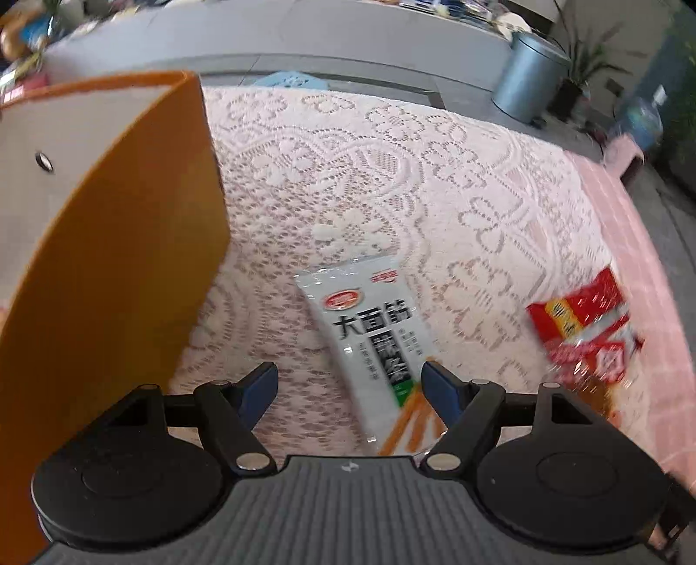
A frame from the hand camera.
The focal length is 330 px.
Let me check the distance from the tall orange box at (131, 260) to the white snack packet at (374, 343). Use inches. I get 4.9 inches.
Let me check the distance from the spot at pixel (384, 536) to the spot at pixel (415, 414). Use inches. I get 4.7 inches.
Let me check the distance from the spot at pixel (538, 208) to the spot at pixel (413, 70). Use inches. I get 51.8 inches.
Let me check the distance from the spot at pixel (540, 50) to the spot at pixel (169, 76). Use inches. I get 55.5 inches.
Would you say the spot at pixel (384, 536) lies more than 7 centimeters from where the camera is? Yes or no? no
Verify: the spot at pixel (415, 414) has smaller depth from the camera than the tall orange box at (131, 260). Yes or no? no
